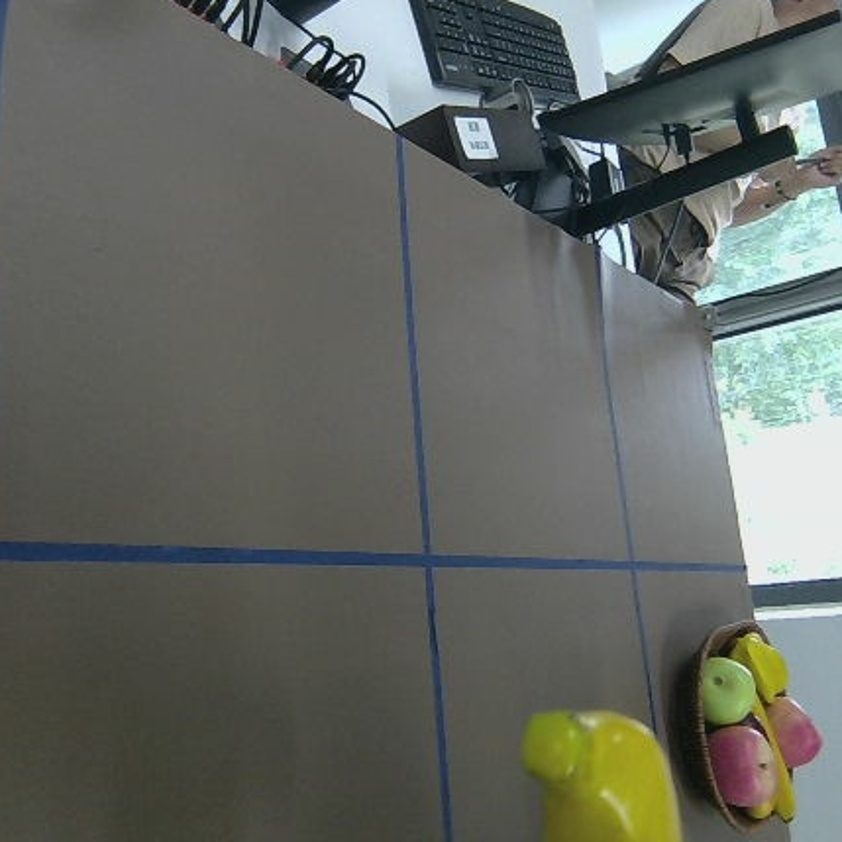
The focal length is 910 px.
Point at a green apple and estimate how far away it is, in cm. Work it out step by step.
Position in the image: (727, 689)
Edges: (729, 658), (729, 723)
Apparent span = 723 - 658 = 65 px
Real span ≈ 7.4 cm
Depth = focal length × real span / apparent span = 910 × 7.4 / 65 = 103.6 cm
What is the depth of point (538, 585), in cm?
88.2
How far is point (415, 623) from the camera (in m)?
0.724
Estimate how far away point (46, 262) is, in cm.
53.2
